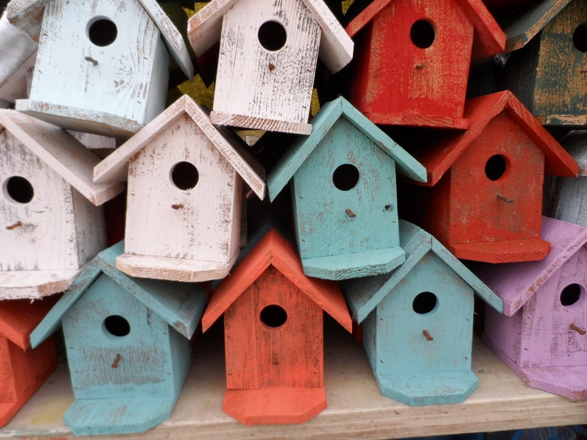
Q1. Does the birdhouse near <275, 334> fit in 10 cm of space side to side?
A1. No.

Q2. For a two-finger grasp, how wide is the birdhouse front panel near <183, 198>?
A2. 13.5 cm, roughly.

Q3. Depth check: which is nearer the camera, the birdhouse base near <79, 118> or the birdhouse near <275, 334>?
A3. Closer: the birdhouse base

